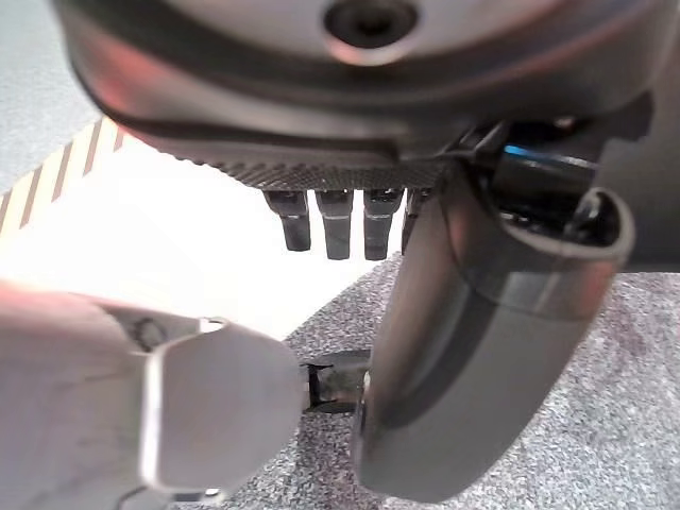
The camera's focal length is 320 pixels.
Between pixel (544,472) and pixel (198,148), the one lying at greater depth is pixel (544,472).
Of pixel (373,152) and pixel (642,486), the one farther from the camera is pixel (642,486).
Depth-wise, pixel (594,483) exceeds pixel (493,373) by 0.31 meters.
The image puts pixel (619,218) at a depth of 0.06 meters.
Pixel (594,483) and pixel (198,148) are 0.51 meters apart.
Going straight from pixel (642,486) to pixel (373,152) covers 0.53 meters.
